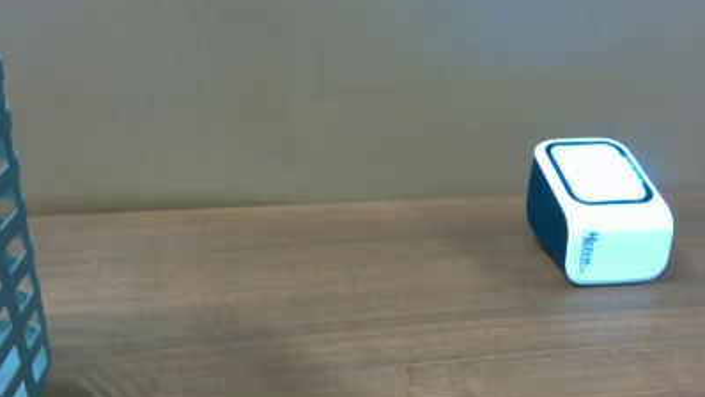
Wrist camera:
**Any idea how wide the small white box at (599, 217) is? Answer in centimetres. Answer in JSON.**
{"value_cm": 12.1}

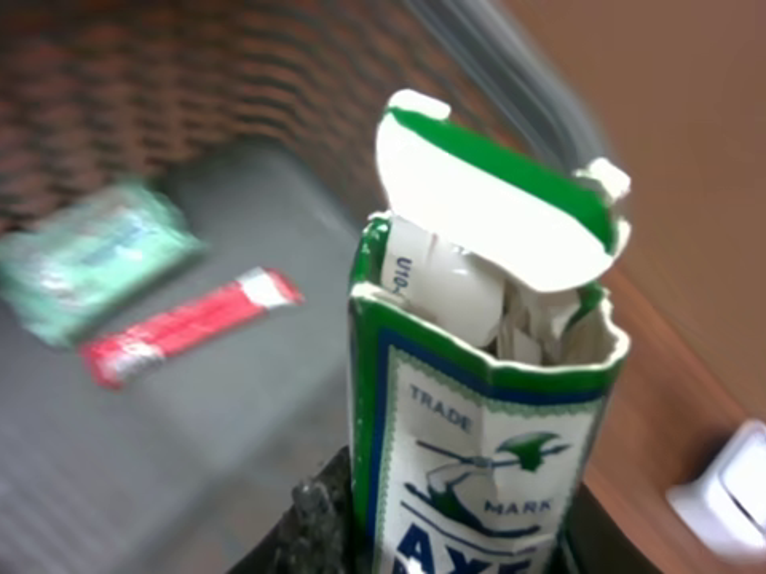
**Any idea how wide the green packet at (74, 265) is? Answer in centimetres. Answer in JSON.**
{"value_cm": 7.3}

